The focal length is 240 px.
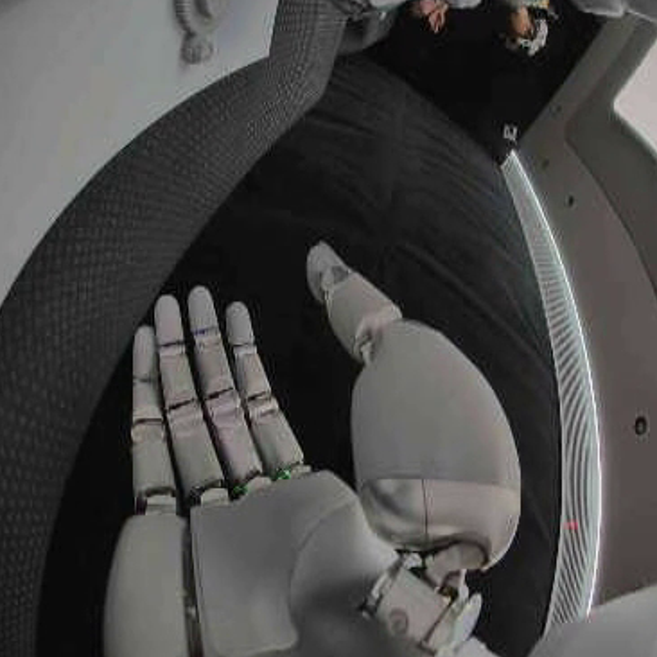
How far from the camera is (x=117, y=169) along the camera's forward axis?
0.12 metres

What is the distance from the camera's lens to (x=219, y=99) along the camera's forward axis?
194mm

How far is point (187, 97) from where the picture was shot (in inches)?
5.85

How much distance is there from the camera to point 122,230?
0.481 feet

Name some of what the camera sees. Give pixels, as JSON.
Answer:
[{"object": "palm", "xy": [248, 534]}]

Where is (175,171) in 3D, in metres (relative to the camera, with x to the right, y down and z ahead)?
(-0.146, -0.123, 0.183)

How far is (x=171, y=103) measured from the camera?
5.30 inches

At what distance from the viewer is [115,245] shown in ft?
0.47

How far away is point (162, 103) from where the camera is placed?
12.6 cm

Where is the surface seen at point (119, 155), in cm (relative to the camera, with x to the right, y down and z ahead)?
(-14.4, -9.9, 11.1)

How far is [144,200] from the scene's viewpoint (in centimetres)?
15.8
